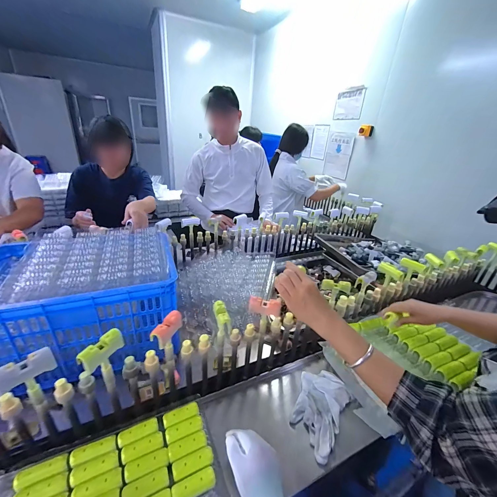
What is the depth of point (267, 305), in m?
0.58
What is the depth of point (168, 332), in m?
0.49
